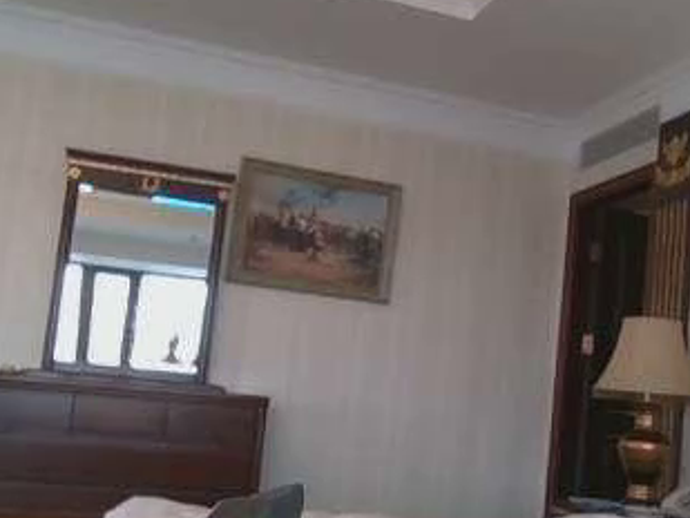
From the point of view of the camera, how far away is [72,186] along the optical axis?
4.133 metres

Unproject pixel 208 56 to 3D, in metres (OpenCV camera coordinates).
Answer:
(-0.637, -0.966, 4.389)

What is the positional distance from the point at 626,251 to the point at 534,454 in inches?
46.25

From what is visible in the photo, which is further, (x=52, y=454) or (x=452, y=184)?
(x=452, y=184)

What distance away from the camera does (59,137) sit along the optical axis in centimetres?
419.6

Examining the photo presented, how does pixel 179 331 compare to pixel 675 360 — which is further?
pixel 179 331

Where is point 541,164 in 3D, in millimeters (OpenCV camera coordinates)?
(1071, -516, 4726)

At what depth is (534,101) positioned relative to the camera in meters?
4.530

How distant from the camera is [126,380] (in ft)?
12.944

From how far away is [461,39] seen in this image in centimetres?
387.8

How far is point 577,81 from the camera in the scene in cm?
418.6

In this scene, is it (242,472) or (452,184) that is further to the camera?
(452,184)

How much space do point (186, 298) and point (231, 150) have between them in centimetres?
74.3

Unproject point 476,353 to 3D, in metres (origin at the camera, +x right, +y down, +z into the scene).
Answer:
(0.687, 0.492, 4.513)

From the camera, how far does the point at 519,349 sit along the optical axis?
4.571 meters

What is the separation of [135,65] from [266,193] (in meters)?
0.836

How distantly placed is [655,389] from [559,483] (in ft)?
4.765

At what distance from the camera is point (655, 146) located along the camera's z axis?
155.79 inches

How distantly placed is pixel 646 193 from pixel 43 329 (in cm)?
282.7

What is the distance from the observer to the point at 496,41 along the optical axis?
3856mm

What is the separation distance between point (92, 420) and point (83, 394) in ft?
0.369
